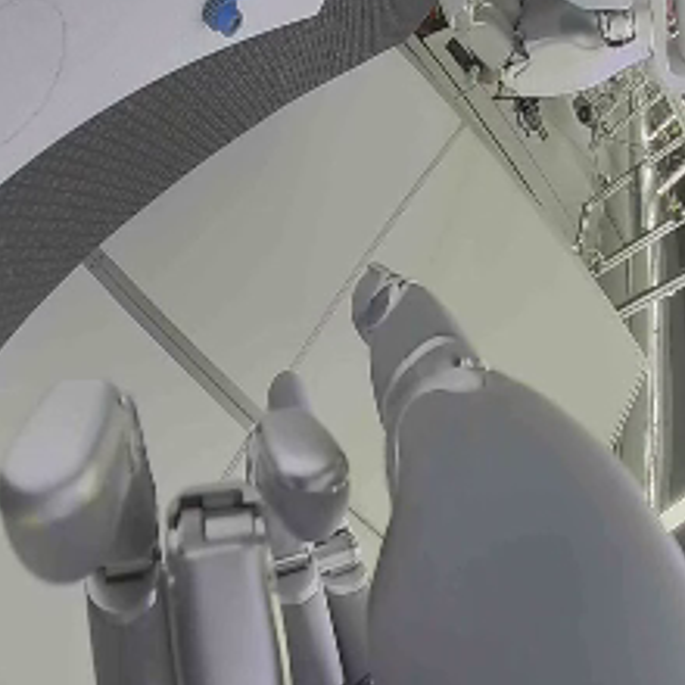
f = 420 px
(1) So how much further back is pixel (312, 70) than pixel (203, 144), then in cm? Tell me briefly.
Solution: 9.5 cm farther.
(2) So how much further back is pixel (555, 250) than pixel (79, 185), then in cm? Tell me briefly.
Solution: 101.2 cm farther.
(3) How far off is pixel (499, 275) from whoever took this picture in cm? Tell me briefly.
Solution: Pixel (499, 275) sits about 125.7 cm away.
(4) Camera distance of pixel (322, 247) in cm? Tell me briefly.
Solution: Estimated at 113.9 cm.
